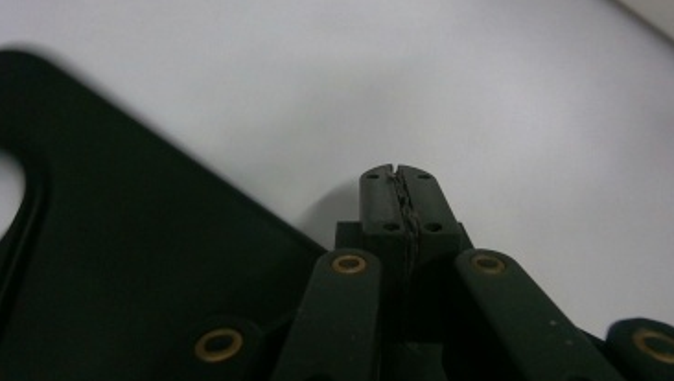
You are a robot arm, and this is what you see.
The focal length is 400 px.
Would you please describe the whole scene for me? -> A dark gripper with its two jaws together reaches in from the bottom of the view over a plain white surface. To the left is a flat, dark object with a rounded corner and an opening near the edge of the photo.
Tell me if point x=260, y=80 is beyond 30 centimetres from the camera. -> Nope.
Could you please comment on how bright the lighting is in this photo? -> Fairly dim, with soft shadows.
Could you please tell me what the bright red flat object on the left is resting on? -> The flat object on the left is actually black or very dark, and it appears to rest on a white surface.
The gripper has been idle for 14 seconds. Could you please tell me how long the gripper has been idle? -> 14 seconds
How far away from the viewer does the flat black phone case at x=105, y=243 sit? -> 9.3 centimetres.
